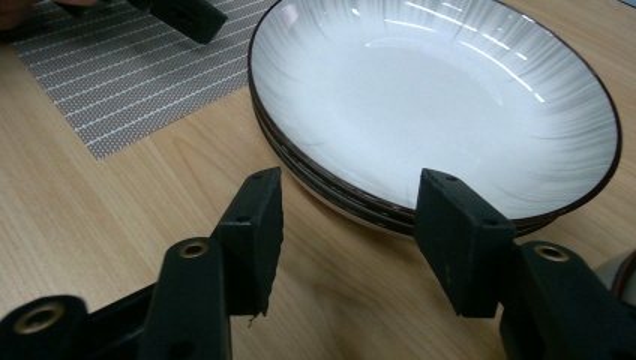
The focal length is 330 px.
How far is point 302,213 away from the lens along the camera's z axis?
162 millimetres

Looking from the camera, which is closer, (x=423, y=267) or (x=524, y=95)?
(x=423, y=267)

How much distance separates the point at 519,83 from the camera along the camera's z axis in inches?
7.88

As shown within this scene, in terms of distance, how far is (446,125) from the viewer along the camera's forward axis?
19.7 centimetres

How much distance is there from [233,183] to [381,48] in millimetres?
139

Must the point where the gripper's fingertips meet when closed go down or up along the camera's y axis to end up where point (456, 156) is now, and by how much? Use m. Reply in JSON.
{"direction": "up", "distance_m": 0.019}

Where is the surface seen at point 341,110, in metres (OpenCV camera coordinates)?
(0.014, -0.040, 0.191)

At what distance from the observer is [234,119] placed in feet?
0.626

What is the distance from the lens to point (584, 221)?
0.182 m

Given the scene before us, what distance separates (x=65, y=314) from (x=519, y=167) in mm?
193

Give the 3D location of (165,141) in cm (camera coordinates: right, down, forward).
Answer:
(-8.2, -2.0, 17.6)

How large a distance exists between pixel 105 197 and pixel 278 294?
0.094 meters

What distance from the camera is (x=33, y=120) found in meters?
0.172

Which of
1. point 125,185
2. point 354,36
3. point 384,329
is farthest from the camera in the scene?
point 354,36

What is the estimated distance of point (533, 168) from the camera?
16.8 centimetres

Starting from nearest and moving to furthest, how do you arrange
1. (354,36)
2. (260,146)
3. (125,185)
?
1. (125,185)
2. (260,146)
3. (354,36)

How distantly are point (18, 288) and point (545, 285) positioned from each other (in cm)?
17.4

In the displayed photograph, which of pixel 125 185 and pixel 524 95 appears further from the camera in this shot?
pixel 524 95

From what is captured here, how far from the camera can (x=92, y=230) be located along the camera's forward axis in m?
0.144

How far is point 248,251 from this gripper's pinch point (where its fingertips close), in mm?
49

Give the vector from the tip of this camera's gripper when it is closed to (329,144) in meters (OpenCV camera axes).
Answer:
(-0.003, -0.025, 0.060)

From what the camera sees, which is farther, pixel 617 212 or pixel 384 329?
pixel 617 212

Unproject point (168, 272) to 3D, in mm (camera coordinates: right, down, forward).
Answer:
(-28, 17, 60)

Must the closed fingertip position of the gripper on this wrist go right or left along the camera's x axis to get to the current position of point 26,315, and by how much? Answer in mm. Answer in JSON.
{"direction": "left", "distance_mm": 57}

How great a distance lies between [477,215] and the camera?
0.238ft

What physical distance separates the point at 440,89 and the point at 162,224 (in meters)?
0.183

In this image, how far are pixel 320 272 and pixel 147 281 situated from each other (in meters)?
0.073
